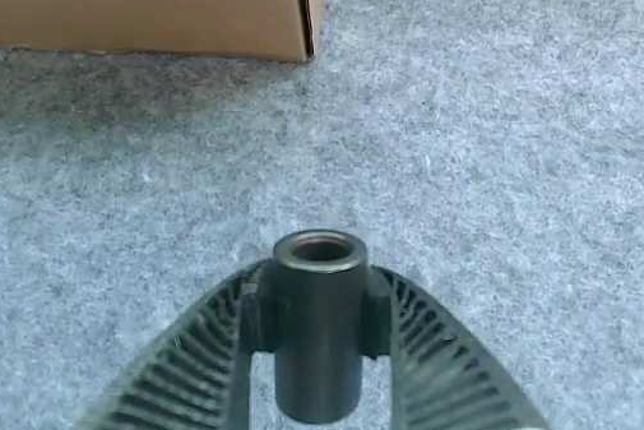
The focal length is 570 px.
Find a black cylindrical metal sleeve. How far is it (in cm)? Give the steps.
Location: (318, 268)
Opposite edges: (316, 231), (316, 422)
Apparent span = 422 − 231 = 191 px
Physical span ≈ 3.9 cm
Distance from the camera = focal length × physical span ÷ apparent span = 570 × 3.9 ÷ 191 = 11.6 cm
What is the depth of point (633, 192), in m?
0.20
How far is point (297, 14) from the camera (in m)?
0.19
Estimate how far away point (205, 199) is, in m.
0.20
